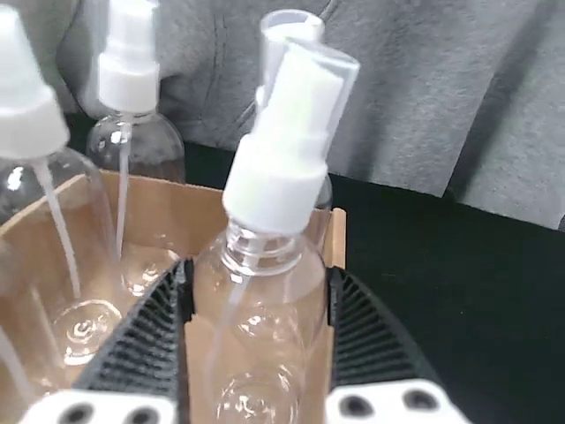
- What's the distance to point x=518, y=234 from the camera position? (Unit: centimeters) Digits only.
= 27.8
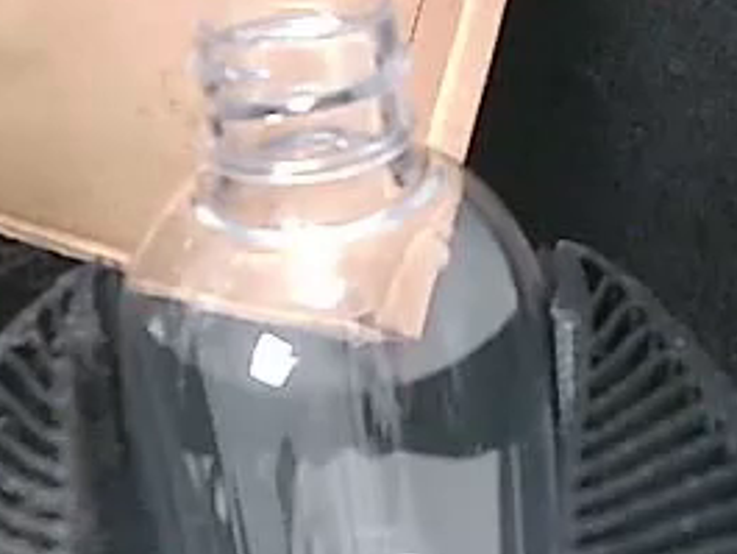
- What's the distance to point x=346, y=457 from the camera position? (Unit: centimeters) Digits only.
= 11.9
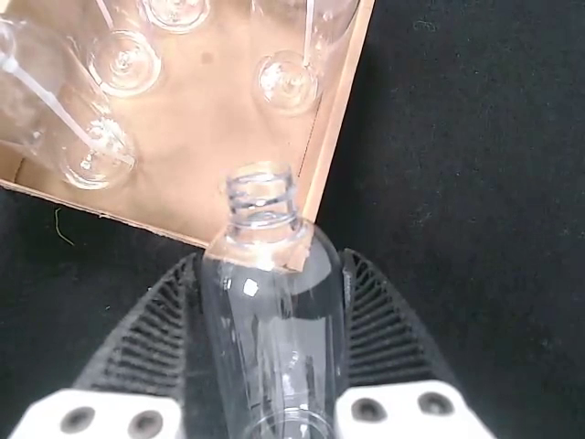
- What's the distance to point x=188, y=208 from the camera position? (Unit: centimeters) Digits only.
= 22.3
